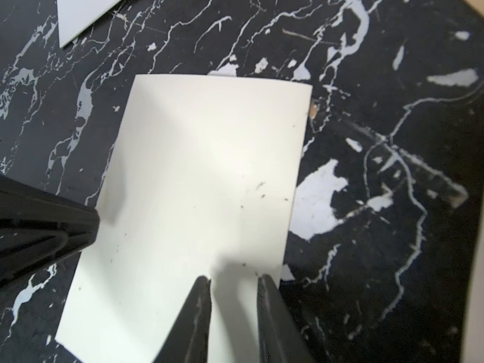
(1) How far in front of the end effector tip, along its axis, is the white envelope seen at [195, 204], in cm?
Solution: 2.7 centimeters.
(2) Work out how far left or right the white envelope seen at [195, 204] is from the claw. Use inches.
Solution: 0.7 inches to the left.
